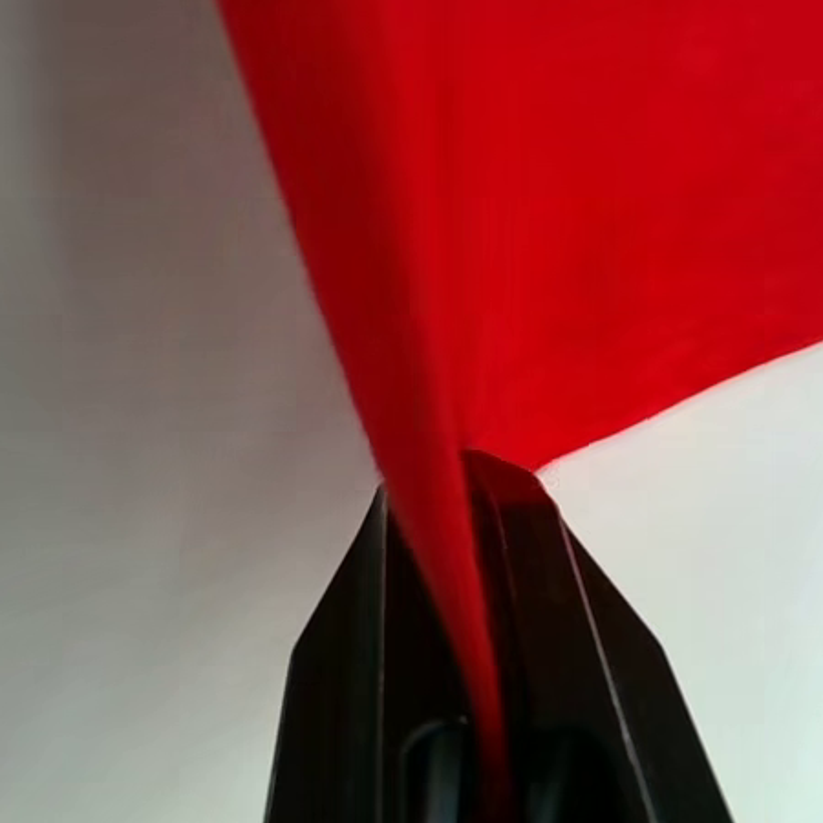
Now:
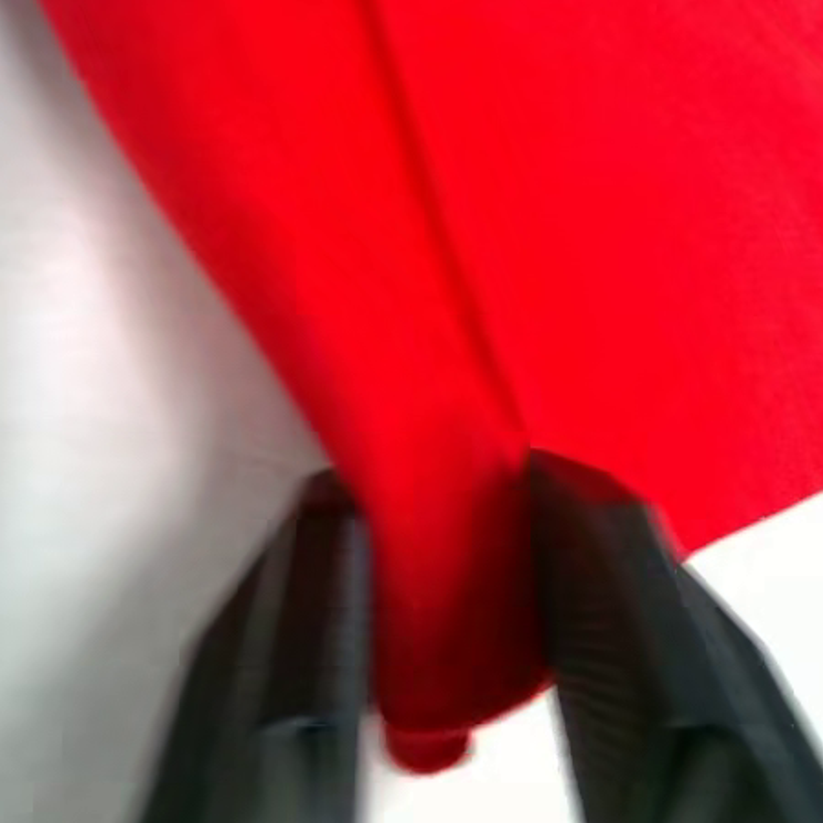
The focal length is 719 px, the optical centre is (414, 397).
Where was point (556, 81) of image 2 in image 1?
out of view
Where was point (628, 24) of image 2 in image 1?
out of view
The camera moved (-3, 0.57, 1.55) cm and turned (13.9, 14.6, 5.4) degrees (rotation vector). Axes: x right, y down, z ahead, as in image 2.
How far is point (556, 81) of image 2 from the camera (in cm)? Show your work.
Match in image 1: out of view, so can't triangulate
Depth ≈ 11.8 cm
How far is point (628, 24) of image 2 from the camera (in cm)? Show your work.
Match in image 1: out of view, so can't triangulate
Depth ≈ 12.9 cm
